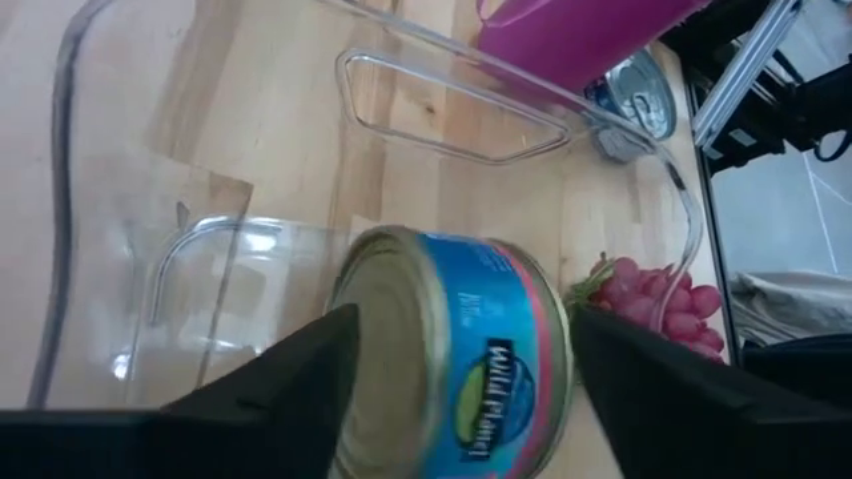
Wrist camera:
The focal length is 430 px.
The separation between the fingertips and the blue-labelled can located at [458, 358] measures 1.4 centimeters.
